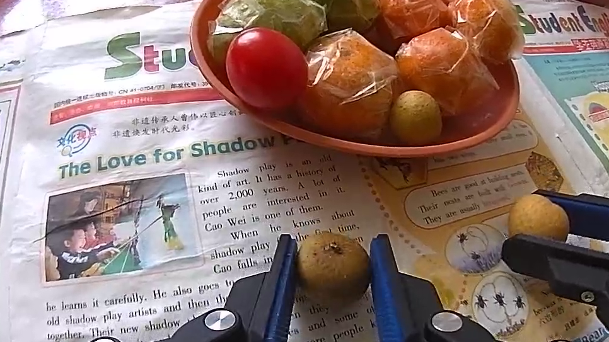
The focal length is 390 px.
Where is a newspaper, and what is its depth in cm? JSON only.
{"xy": [46, 189], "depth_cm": 12.5}
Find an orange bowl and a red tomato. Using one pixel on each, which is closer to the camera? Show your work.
Orange bowl: at (466, 130), depth ~ 16.2 cm
Red tomato: at (266, 67), depth ~ 12.3 cm
Depths: 12.3 < 16.2
Closer to the camera: red tomato
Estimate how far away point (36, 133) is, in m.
0.136
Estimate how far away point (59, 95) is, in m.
0.148
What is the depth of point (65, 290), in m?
0.106
